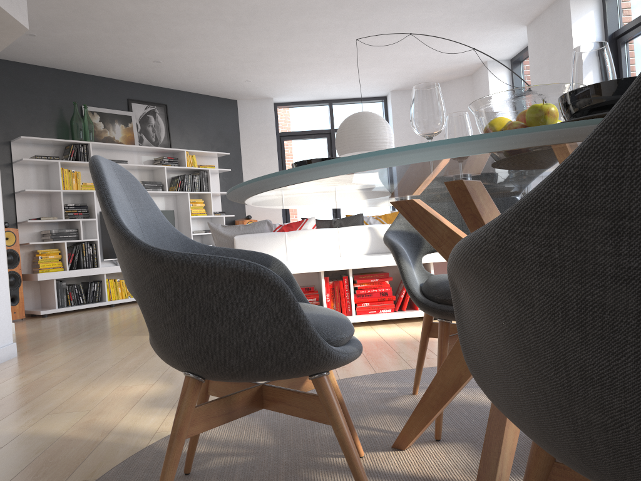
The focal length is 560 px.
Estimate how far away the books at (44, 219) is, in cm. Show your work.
Opposite edges: (28, 219), (57, 218)
Actual span: about 34.5 cm
Apparent span = sqrt((57 - 28)^2 + (219 - 218)^2) = 29 px
Depth = focal length * actual span / apparent span = 560 * 34.5 / 29 = 666.2 cm
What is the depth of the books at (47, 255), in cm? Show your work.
Opposite edges: (34, 255), (61, 254)
Actual span: about 31.5 cm
Apparent span = sqrt((61 - 34)^2 + (255 - 254)^2) = 27 px
Depth = focal length * actual span / apparent span = 560 * 31.5 / 27 = 653.3 cm
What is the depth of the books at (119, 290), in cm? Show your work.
Opposite edges: (118, 279), (121, 299)
Actual span: about 26.3 cm
Apparent span = sqrt((121 - 118)^2 + (299 - 279)^2) = 20 px
Depth = focal length * actual span / apparent span = 560 * 26.3 / 20 = 736.4 cm
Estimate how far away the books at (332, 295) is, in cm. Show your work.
Opposite edges: (331, 281), (333, 309)
Actual span: about 21.0 cm
Apparent span = sqrt((333 - 331)^2 + (309 - 281)^2) = 28 px
Depth = focal length * actual span / apparent span = 560 * 21.0 / 28 = 420.0 cm
